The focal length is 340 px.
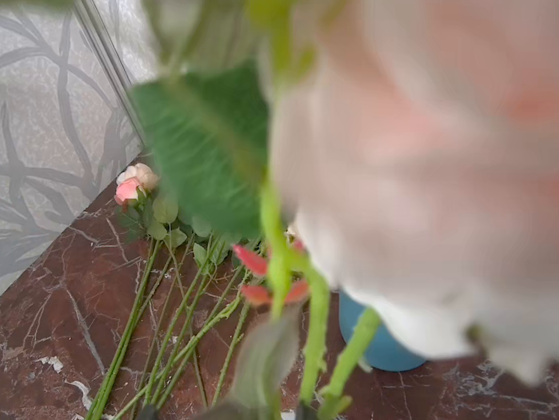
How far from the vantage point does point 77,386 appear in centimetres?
40.4

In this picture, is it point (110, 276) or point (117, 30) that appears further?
point (117, 30)

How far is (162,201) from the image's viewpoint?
1.819ft

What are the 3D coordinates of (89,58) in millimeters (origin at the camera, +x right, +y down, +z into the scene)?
(-411, -306, 682)

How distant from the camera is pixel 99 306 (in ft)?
1.601

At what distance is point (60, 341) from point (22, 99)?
1.417 ft

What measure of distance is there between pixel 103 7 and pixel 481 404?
0.810 metres

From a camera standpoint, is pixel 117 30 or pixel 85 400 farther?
pixel 117 30

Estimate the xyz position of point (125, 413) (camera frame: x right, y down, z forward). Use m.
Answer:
(-0.188, 0.233, 0.375)

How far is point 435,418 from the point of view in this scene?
1.133ft

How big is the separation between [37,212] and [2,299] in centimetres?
18.1

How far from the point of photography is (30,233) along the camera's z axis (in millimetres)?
626

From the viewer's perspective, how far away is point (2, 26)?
53.1 centimetres

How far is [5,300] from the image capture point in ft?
1.713

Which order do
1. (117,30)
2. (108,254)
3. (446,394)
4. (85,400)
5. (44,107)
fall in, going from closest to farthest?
(446,394), (85,400), (108,254), (44,107), (117,30)

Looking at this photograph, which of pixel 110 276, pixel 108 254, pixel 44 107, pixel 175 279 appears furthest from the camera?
pixel 44 107

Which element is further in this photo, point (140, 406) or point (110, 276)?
point (110, 276)

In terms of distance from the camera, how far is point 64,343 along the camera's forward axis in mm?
451

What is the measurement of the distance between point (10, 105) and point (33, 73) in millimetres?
73

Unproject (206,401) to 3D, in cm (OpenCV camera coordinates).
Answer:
(-8.6, 20.8, 37.4)

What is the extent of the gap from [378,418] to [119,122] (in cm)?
75.7

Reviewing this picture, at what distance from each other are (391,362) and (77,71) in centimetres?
74.7

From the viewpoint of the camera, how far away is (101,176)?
2.488ft
